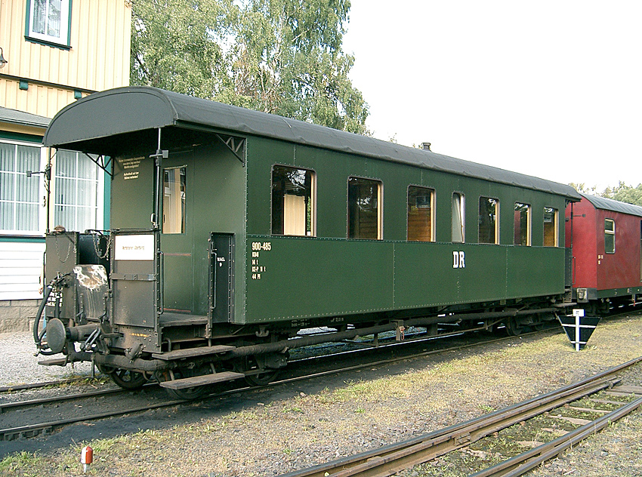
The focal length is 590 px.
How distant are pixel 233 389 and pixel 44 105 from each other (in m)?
9.04

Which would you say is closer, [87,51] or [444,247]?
[444,247]

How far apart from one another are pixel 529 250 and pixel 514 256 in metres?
0.73

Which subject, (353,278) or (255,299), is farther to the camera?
(353,278)

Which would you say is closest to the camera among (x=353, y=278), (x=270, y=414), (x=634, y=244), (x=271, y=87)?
(x=270, y=414)

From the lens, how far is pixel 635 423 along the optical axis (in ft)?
21.4

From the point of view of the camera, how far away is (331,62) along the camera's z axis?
31.2 meters

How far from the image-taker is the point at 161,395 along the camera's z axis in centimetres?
754

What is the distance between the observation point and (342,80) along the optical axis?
101 feet

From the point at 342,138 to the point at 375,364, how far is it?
12.1 ft

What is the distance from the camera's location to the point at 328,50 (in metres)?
33.0

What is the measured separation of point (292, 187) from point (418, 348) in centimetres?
538

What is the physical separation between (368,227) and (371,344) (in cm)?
202

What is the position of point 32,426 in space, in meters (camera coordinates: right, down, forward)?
(-2.81, 1.84, 5.74)

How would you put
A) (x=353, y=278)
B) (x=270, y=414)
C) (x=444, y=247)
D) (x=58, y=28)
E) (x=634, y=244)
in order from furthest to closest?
(x=634, y=244)
(x=58, y=28)
(x=444, y=247)
(x=353, y=278)
(x=270, y=414)

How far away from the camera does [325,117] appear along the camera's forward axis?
30.0m

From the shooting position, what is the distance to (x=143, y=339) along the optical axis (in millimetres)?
6359

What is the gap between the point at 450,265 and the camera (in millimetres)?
10469

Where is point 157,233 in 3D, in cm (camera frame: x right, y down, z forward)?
(-170, -5, 612)

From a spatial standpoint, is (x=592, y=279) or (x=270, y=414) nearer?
(x=270, y=414)

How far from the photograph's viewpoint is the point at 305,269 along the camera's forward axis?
302 inches

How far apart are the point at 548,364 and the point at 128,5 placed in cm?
1293

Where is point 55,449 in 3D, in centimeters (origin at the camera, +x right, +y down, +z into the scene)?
(-240, 190, 530)
